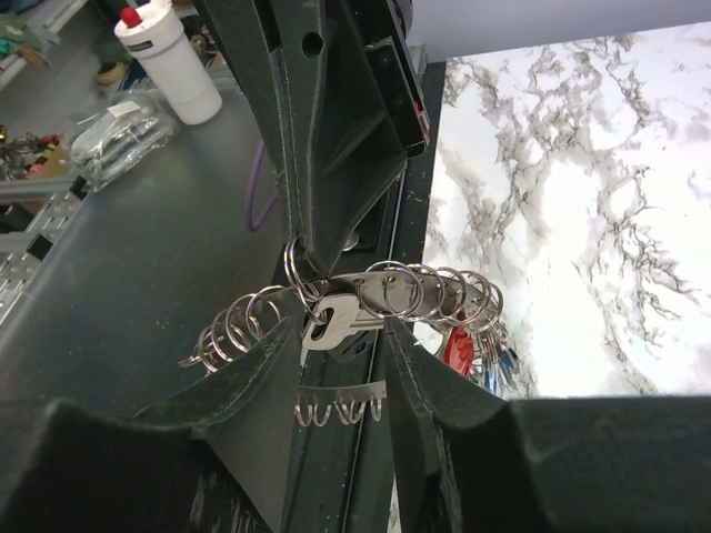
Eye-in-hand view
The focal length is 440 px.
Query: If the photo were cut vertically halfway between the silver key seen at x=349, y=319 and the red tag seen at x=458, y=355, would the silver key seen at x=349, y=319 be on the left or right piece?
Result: left
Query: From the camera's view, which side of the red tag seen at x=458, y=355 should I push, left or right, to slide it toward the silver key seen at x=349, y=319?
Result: right
